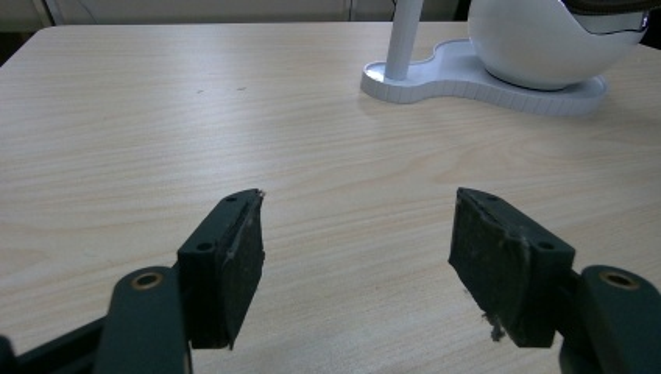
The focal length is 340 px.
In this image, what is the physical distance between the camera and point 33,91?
0.823ft

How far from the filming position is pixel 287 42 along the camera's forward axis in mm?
386

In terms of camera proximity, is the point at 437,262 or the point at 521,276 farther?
the point at 437,262

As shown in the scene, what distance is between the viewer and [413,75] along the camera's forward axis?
0.986ft

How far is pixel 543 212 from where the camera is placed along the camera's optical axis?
193 mm

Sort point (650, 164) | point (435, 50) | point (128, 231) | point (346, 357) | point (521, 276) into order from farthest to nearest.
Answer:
point (435, 50), point (650, 164), point (128, 231), point (346, 357), point (521, 276)

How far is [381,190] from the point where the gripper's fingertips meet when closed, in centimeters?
8.5

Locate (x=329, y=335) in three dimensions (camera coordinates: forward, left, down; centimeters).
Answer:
(12.7, 0.0, 5.6)

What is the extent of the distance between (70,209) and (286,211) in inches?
4.12

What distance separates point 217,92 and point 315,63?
0.372ft

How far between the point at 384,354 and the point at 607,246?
0.459ft

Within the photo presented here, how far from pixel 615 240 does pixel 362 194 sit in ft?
0.452

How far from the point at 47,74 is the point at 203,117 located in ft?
0.496

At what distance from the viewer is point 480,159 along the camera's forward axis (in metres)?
0.231

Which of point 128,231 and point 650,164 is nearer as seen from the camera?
point 128,231

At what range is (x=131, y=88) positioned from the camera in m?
0.269

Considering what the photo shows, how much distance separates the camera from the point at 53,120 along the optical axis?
0.223 metres

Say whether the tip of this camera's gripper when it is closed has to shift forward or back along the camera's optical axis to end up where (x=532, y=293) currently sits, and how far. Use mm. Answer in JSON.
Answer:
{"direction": "back", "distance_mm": 44}

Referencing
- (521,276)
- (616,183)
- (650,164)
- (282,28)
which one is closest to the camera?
(521,276)

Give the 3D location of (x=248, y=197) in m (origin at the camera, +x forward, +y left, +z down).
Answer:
(0.092, 0.022, 0.003)

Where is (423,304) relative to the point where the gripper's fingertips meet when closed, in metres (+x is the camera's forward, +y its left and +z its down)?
(0.027, -0.029, 0.042)

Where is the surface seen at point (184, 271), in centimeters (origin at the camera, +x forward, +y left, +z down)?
(6.7, 2.9, 1.7)

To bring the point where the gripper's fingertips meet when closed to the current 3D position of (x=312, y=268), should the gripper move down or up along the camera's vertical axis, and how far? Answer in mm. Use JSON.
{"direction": "down", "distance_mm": 29}

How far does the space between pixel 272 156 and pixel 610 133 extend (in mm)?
285

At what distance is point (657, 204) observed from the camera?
0.688 ft

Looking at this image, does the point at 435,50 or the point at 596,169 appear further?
the point at 435,50

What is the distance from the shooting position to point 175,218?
0.166m
